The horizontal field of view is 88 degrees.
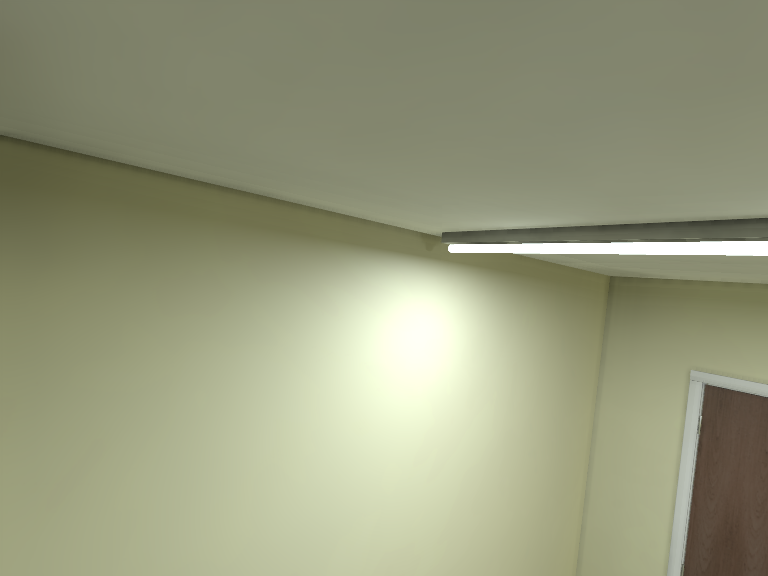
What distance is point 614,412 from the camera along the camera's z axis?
7.377ft

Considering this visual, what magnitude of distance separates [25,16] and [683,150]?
25.81 inches

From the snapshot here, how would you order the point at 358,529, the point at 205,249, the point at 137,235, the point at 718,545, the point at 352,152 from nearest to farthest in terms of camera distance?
the point at 352,152
the point at 137,235
the point at 205,249
the point at 358,529
the point at 718,545

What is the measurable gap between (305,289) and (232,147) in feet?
1.713

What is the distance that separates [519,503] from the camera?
74.31 inches

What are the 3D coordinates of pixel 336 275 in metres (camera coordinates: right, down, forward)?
(-0.139, -0.036, 1.157)

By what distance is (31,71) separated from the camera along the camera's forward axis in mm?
433

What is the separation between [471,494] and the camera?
1.646 m

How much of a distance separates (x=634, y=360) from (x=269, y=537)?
2.045 m

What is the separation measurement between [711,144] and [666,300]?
6.666 ft

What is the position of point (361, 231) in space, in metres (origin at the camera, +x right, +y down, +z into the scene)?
(-0.068, -0.171, 1.200)

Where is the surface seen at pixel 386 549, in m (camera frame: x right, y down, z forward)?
(0.009, 0.902, 1.367)

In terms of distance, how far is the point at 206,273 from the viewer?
93.4 centimetres

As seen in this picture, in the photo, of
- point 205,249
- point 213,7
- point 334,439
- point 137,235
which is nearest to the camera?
point 213,7

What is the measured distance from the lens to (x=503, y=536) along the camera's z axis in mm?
1822

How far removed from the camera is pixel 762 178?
513 millimetres

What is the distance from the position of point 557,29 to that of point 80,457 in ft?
3.458

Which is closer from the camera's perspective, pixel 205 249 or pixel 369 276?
pixel 205 249

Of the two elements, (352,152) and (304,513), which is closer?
(352,152)

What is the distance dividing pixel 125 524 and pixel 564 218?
3.876 ft

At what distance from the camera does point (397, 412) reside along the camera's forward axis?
1.350m

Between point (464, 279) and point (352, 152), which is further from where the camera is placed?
point (464, 279)

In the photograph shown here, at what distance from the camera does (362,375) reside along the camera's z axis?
124.4 cm
